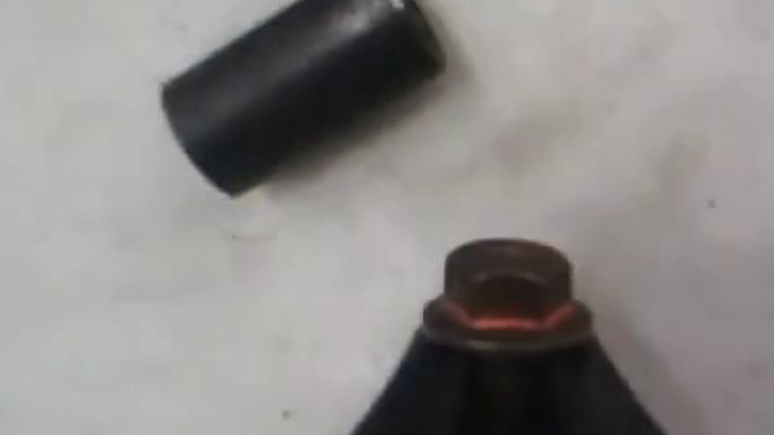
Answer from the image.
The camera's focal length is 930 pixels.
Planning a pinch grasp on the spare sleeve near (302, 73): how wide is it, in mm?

about 18 millimeters

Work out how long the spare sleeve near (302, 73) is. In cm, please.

about 3.7 centimeters

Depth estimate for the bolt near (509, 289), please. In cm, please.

about 10.6 centimeters

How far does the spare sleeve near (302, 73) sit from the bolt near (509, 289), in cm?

about 4.4 centimeters

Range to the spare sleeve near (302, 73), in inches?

about 5.0 inches

